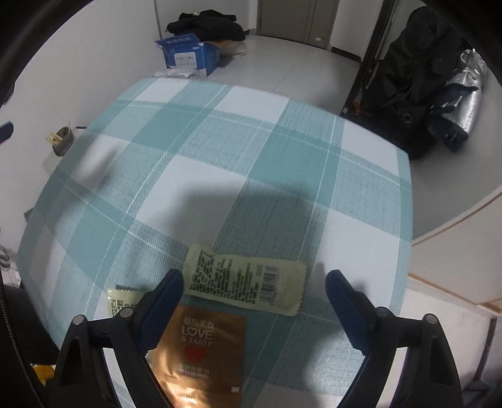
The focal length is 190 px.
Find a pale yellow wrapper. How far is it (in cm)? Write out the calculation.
Pixel: (244, 284)
Edges: (238, 307), (246, 256)
Size in the image = √((246 - 238)² + (307 - 256)²) = 52 px
Physical size ≈ 3.4 cm
Depth = focal length × physical size / size in the image = 190 × 3.4 / 52 = 12.4 cm
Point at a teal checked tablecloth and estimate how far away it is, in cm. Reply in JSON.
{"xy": [219, 156], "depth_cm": 16.2}
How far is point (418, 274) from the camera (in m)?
0.408
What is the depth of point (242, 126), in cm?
17.7
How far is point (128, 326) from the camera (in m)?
0.056
